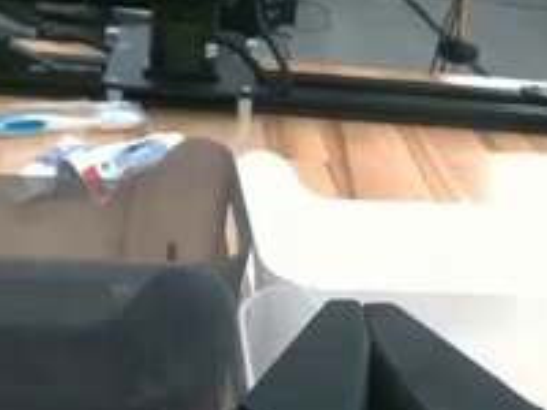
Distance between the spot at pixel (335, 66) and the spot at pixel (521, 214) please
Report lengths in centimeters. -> 42.7 centimeters
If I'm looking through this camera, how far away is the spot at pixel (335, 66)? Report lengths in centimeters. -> 86.7 centimeters
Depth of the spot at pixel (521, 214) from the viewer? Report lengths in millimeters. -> 472 millimeters
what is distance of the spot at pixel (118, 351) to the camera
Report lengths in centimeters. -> 34.2 centimeters
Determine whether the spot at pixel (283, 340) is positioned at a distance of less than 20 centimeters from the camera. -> no
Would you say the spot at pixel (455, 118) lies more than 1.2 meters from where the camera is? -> no
